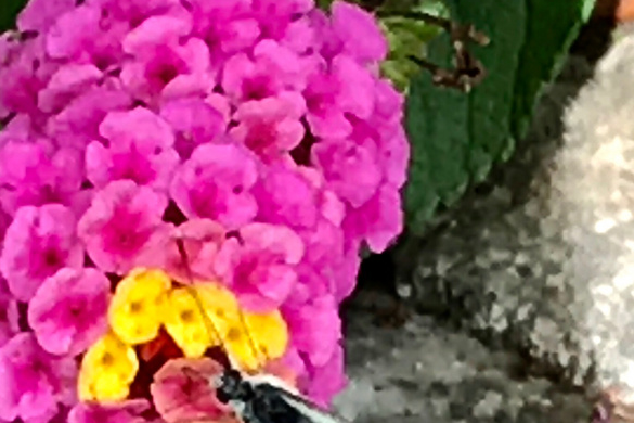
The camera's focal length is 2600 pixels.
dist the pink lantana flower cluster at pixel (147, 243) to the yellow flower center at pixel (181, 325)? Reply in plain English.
The yellow flower center at pixel (181, 325) lies at a distance from the pink lantana flower cluster at pixel (147, 243) of about 0.8 cm.
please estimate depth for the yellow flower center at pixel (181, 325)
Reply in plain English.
Measured from the camera, the yellow flower center at pixel (181, 325) is 21.7 cm away.
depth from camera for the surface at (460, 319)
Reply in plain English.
The camera depth at the surface at (460, 319) is 37.8 cm.
